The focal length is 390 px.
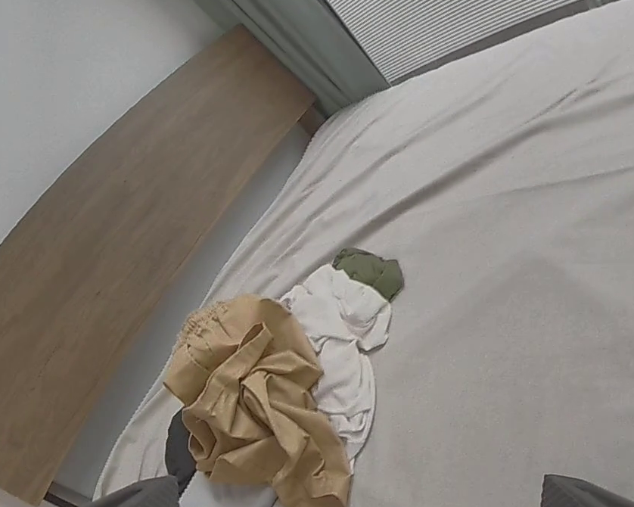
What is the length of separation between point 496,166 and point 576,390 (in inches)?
15.24

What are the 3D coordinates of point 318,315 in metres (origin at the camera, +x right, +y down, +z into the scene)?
(0.002, 0.086, 0.539)

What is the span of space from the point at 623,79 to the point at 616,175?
245 mm

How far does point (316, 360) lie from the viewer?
0.48 metres

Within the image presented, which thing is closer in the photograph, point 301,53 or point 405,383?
point 405,383

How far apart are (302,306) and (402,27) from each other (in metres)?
1.04

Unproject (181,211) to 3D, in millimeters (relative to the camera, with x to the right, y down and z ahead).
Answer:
(-370, -117, 1061)

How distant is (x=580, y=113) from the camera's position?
0.51m

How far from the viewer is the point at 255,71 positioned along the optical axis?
128.3cm

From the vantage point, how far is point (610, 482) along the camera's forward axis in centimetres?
21.7

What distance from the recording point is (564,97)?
0.57 meters

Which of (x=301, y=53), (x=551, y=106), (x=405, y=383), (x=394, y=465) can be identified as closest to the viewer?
(x=394, y=465)

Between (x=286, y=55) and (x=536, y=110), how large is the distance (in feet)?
3.13

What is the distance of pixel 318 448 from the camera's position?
425 millimetres

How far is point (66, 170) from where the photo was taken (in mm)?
899

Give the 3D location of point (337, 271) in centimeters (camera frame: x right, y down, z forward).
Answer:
(3.4, 2.9, 64.5)

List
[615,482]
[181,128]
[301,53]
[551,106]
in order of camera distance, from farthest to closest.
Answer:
[301,53] > [181,128] > [551,106] > [615,482]

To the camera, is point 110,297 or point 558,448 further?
point 110,297

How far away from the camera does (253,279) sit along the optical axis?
2.931ft

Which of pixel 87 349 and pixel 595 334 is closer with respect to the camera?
pixel 595 334

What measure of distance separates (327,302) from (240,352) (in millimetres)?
148

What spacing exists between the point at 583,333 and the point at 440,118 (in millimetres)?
635

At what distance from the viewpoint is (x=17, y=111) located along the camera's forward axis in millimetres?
881
